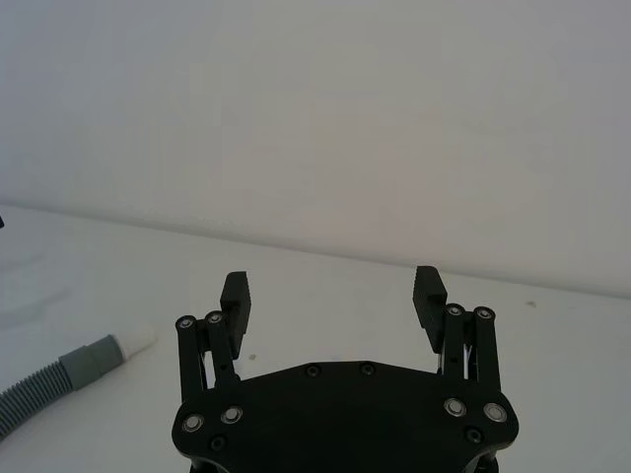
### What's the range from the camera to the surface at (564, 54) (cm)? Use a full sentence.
The distance between the lens and the surface at (564, 54) is 35.9cm.

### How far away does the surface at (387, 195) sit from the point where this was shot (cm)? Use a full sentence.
The distance between the lens and the surface at (387, 195) is 46.2cm.

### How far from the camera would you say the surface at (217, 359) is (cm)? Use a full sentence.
The camera is separated from the surface at (217, 359) by 13.6cm.

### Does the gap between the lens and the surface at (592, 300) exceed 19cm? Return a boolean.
true

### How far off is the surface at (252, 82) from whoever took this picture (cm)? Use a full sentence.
The camera sees the surface at (252, 82) at a depth of 44.2cm.

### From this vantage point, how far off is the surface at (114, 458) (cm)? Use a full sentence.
In camera coordinates, the surface at (114, 458) has a depth of 26.7cm.

